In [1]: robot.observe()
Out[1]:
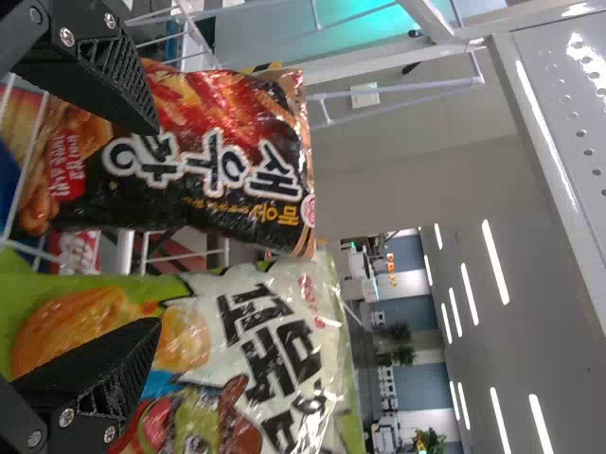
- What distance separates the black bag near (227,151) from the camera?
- About 10.3 inches.
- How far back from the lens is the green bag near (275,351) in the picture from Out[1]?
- About 9.0 inches.
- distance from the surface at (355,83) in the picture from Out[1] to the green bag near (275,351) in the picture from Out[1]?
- About 61.0 inches.
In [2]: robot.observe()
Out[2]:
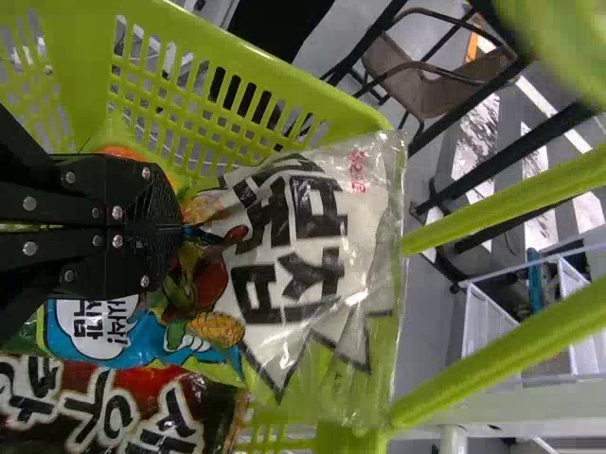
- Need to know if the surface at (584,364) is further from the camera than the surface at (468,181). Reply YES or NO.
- NO.
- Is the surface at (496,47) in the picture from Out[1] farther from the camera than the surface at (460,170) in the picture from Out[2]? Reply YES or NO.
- NO.
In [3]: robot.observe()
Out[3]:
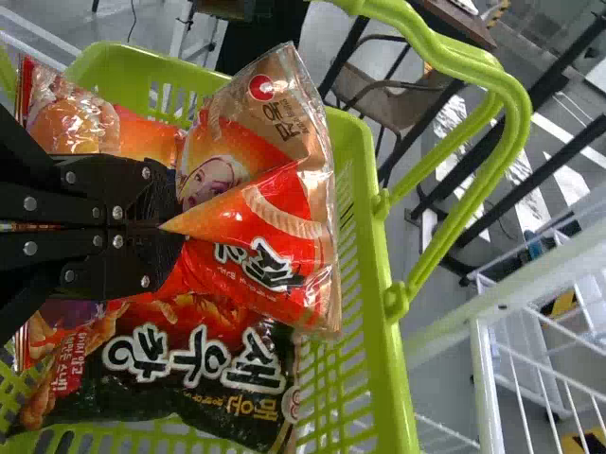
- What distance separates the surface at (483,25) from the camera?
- About 40.0 inches.
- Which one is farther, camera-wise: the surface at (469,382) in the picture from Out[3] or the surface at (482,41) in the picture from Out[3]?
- The surface at (469,382) in the picture from Out[3].
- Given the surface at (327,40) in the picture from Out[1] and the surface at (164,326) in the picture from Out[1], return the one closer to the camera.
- The surface at (164,326) in the picture from Out[1].
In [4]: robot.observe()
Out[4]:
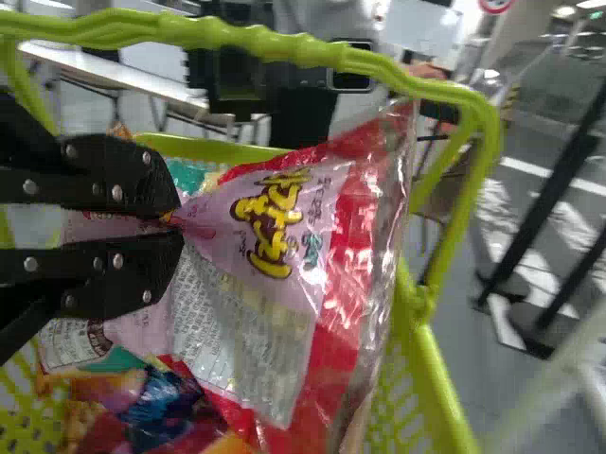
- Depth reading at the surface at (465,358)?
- About 61.0 inches.
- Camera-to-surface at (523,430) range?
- About 9.5 inches.
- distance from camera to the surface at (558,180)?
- About 62.7 inches.
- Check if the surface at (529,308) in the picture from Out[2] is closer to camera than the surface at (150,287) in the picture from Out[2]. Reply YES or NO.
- NO.
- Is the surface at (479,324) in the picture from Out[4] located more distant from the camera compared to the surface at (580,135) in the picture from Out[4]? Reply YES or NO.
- YES.
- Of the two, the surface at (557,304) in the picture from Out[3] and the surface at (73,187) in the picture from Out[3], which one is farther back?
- The surface at (557,304) in the picture from Out[3].
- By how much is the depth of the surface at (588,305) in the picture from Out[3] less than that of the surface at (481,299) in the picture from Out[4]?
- 22.0 inches.
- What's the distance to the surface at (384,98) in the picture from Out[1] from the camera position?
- About 59.4 inches.
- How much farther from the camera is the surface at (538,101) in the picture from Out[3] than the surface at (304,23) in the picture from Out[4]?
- 23.0 inches.
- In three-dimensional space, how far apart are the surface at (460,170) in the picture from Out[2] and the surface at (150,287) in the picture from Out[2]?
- About 99.3 inches.
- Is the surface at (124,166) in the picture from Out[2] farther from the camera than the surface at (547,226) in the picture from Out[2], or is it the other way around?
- The surface at (547,226) in the picture from Out[2].
